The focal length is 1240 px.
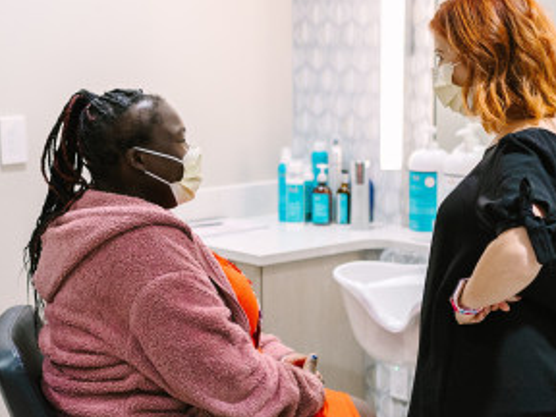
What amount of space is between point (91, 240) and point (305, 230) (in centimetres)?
133

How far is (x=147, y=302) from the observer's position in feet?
5.85

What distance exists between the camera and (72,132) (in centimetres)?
199

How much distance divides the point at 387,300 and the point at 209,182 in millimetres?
970

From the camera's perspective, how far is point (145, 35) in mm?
3106

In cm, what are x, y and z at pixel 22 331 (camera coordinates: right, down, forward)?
(-40, 19, 191)

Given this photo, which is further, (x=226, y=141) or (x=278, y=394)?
(x=226, y=141)

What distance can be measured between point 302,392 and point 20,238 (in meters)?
1.24

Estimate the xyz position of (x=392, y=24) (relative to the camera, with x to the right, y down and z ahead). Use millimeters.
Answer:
(282, -452, 3043)

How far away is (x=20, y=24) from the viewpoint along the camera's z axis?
2883mm

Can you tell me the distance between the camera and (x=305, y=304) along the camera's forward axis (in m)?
2.90

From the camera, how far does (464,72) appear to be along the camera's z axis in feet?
6.09

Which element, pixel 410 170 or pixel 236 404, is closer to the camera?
pixel 236 404

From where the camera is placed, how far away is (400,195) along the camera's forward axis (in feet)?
10.4

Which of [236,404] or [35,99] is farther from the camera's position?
[35,99]

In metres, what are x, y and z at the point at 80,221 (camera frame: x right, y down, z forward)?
(-0.30, 0.02, 1.85)

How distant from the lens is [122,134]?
1946mm

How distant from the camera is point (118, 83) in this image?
3.09m

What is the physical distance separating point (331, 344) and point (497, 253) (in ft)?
4.44

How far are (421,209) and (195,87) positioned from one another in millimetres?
678

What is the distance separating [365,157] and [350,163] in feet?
0.22
